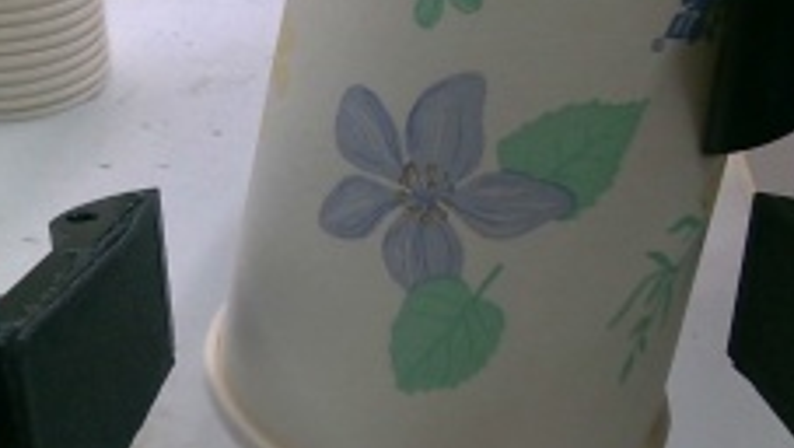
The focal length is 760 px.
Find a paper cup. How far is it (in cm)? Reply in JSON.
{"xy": [442, 334], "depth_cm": 8.8}
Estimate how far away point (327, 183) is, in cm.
8.8
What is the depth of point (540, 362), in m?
0.088
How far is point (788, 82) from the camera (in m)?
0.072
